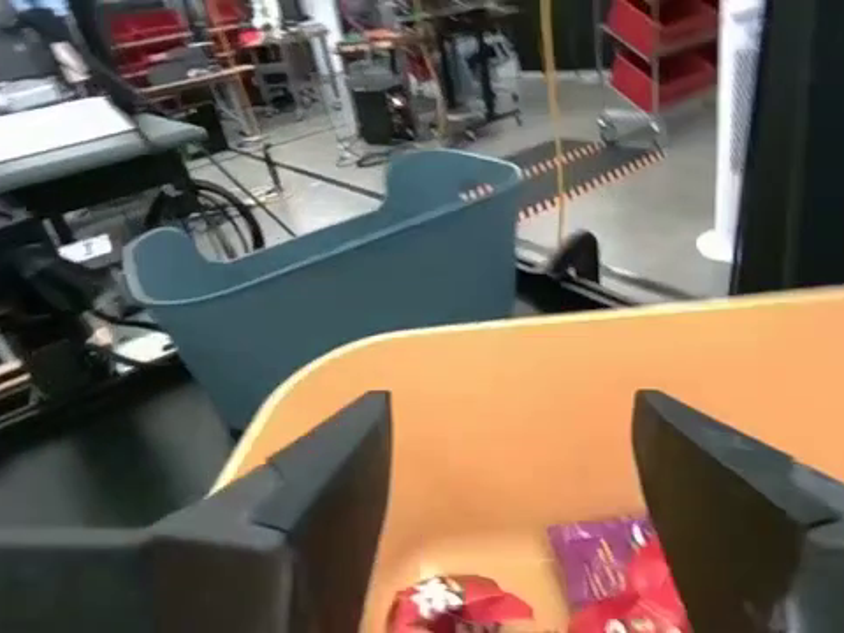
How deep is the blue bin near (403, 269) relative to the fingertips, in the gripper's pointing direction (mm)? To be level with the blue bin near (403, 269), the gripper must still advance 275 millimetres.
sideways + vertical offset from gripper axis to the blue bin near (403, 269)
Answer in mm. The alignment correction needed for the blue bin near (403, 269) in the tool frame is 47 millimetres to the left and 47 millimetres down.
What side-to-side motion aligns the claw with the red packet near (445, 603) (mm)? Measured sideways from the fingers, the position of the red packet near (445, 603) is 15 millimetres to the left.
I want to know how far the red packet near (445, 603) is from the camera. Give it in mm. Measured from the camera, the red packet near (445, 603) is 210 millimetres away.
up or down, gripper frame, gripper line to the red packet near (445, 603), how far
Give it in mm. In the gripper frame, the vertical correction needed to align with the red packet near (445, 603) is 116 millimetres down.
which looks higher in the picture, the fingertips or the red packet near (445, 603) In the picture, the fingertips appear higher than the red packet near (445, 603).
